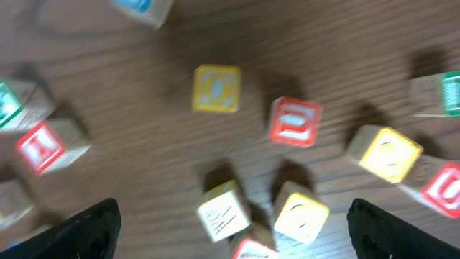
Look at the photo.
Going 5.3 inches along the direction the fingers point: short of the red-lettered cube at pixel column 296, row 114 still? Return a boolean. False
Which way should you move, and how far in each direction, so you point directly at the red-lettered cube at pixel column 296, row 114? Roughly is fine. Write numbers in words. Right two inches, up zero inches.
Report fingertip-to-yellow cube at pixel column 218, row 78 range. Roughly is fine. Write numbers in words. Four inches.
